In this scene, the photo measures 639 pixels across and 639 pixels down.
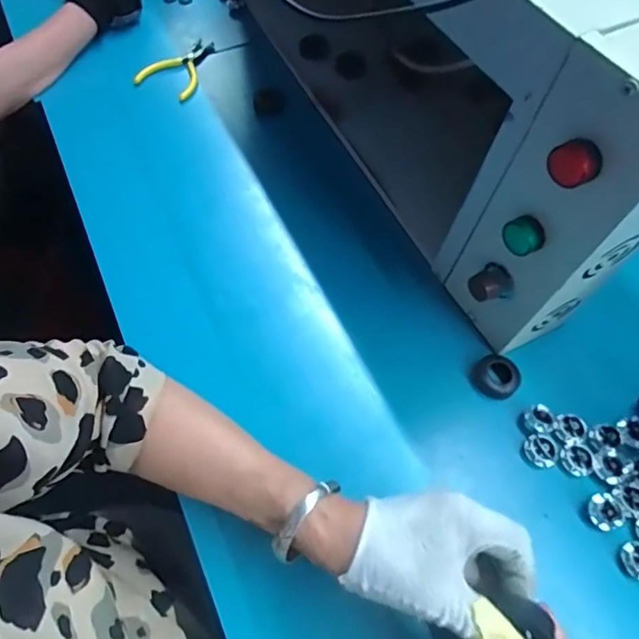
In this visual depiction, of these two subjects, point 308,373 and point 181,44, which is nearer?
point 308,373

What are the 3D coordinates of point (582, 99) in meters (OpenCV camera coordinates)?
(0.157, -0.134, 0.321)

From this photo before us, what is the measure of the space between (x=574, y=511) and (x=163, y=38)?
0.73m

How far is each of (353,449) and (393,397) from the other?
0.751ft

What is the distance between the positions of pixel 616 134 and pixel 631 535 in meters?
0.30

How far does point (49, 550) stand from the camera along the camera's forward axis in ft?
0.99

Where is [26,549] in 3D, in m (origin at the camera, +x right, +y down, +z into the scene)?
(-0.157, 0.122, 0.286)

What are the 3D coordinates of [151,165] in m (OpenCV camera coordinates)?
(-0.208, -0.191, 0.623)

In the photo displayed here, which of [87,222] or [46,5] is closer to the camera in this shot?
[87,222]

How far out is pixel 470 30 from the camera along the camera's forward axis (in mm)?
353

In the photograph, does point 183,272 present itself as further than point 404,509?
Yes

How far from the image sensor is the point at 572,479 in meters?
0.46

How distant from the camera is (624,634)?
0.42 meters

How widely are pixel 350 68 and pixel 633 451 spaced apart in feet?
1.73

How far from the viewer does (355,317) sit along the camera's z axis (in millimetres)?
710

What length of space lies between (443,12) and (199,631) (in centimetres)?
49.6

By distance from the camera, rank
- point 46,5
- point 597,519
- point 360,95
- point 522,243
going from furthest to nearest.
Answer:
point 46,5 > point 360,95 > point 597,519 > point 522,243

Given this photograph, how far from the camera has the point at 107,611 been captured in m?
0.32

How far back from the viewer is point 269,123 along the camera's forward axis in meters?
0.64

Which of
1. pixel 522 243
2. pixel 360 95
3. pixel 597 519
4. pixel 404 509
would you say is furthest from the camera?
pixel 360 95

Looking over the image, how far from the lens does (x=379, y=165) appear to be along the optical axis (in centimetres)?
67.6

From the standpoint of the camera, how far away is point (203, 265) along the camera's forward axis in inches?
21.96

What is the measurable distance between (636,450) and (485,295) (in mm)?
174
